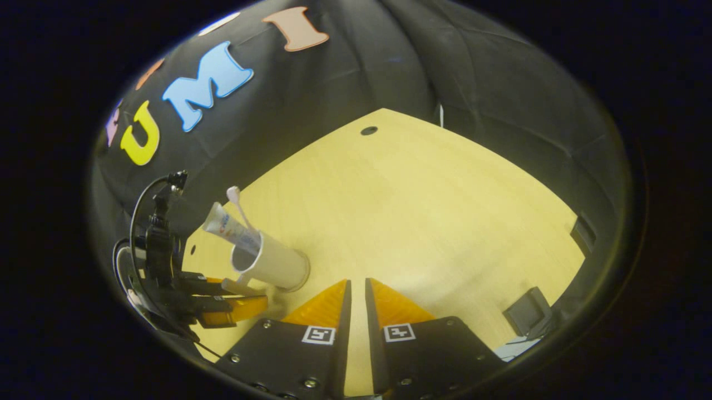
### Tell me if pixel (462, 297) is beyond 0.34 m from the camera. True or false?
false

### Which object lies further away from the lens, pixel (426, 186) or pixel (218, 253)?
The farther one is pixel (218, 253).

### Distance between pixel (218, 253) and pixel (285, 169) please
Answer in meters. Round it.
I get 0.38 m.

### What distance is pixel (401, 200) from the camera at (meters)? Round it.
Looks like 0.29 m.

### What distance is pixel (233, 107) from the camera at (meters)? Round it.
The depth is 0.39 m.

